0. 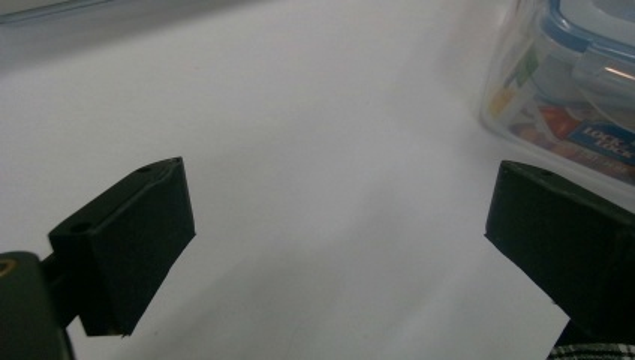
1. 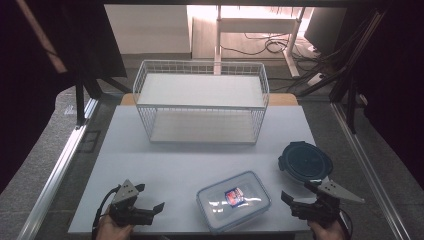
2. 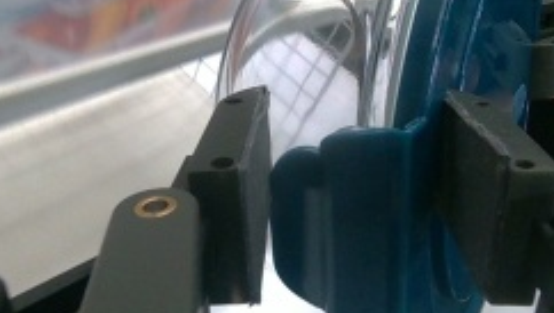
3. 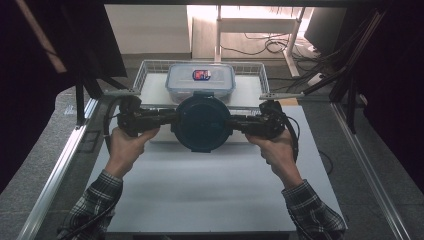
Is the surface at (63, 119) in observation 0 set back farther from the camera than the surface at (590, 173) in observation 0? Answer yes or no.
No
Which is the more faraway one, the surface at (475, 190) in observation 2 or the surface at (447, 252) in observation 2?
surface at (447, 252) in observation 2
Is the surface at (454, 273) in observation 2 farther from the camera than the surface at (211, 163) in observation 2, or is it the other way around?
surface at (454, 273) in observation 2
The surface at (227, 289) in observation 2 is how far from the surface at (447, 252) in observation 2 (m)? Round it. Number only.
0.07
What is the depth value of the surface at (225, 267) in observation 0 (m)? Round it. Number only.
0.13
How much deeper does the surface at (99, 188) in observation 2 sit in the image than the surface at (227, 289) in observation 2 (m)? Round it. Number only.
0.29
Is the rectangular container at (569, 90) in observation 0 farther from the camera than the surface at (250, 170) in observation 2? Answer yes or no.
Yes
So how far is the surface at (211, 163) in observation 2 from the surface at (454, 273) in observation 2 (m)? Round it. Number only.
0.09
